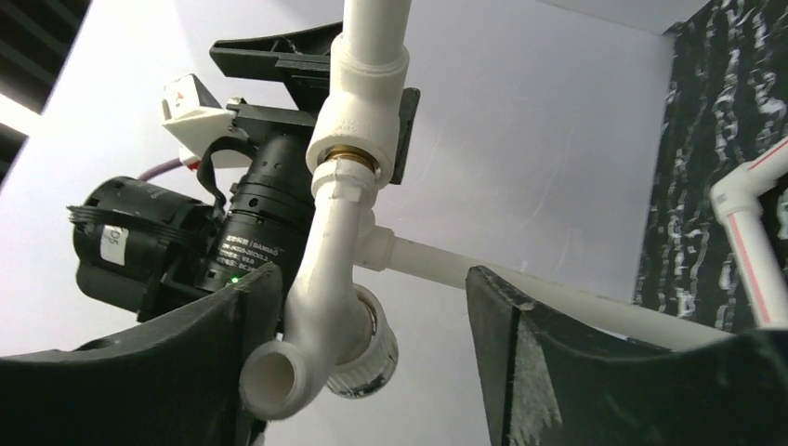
(1) How far must I push the gripper forward so the fingertips line up with the white fitting at 357,123?
Solution: Around 55 millimeters.
(2) Are the gripper and the white fitting at 357,123 aligned to within 10 millimeters?
Solution: Nope.
(3) What distance separates the pipe at 288,367 from the camera?
Solution: Around 119 millimeters.
(4) Camera view: the pipe at 288,367 left or right of the gripper?
Solution: Left.
